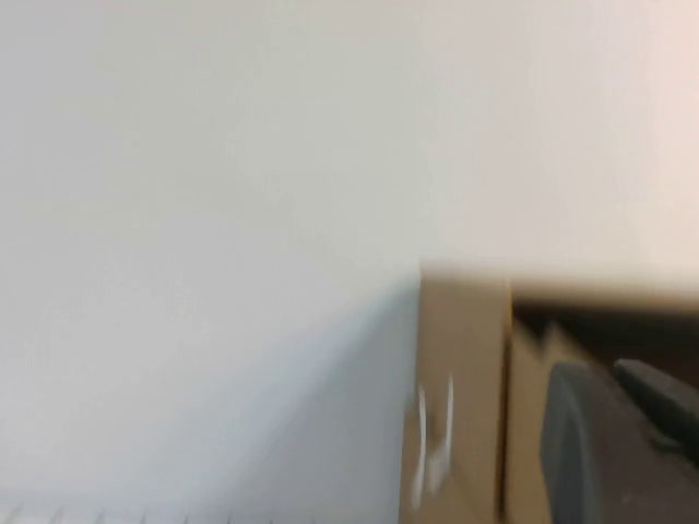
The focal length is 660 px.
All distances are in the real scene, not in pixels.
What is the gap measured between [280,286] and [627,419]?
0.445 metres

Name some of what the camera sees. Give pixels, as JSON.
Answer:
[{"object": "box", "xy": [459, 382]}]

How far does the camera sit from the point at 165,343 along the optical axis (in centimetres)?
52.6

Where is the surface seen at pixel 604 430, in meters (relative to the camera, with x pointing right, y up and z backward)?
(0.035, -0.022, -0.092)

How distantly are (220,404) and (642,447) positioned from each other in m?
0.475

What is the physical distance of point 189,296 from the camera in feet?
1.721

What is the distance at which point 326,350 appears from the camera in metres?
0.534

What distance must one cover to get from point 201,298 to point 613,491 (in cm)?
47.2

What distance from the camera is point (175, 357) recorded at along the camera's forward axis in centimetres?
52.8

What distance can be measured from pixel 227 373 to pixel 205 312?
52mm

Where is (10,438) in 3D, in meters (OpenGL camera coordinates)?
(-0.268, -0.134, -0.526)

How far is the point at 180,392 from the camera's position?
53.0 centimetres

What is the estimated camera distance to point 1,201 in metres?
0.513

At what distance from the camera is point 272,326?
0.530m

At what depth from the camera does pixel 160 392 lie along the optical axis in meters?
0.529
